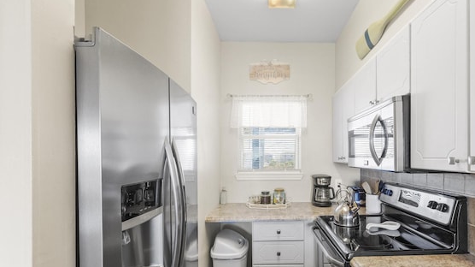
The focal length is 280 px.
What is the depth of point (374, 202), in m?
2.197
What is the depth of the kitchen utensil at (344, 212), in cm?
184.7
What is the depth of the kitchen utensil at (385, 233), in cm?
166.3
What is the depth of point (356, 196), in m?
2.656
